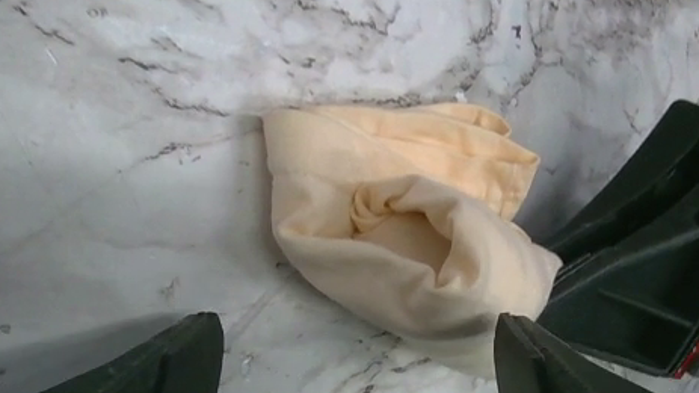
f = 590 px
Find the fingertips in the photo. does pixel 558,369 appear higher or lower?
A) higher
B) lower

B

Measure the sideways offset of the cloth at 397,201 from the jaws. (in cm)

Right by 1.1 cm.

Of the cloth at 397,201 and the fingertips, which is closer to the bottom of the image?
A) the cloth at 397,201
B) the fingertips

B

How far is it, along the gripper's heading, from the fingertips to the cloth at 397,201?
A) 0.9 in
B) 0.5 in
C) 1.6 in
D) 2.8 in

C

